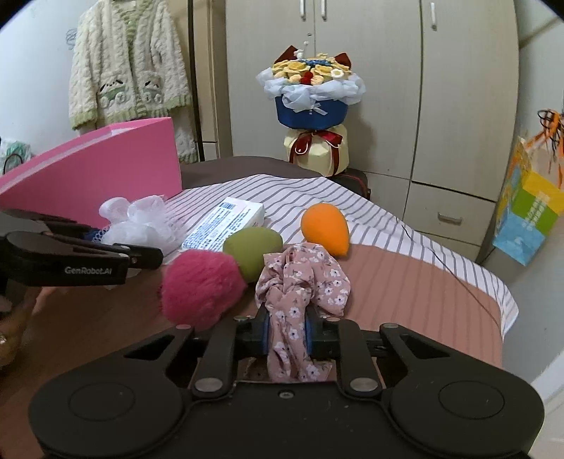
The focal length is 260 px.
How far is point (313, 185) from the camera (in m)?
0.388
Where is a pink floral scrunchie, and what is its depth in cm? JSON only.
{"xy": [303, 282], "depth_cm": 12.9}
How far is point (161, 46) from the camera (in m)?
0.788
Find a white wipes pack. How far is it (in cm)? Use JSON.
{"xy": [226, 220], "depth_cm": 23.0}
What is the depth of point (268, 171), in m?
0.426
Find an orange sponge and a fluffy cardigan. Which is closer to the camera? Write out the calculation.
Orange sponge: pixel (326, 228), depth ≈ 21.9 cm
Fluffy cardigan: pixel (126, 67), depth ≈ 71.9 cm
Compare the depths: 21.9 < 71.9
Closer: orange sponge
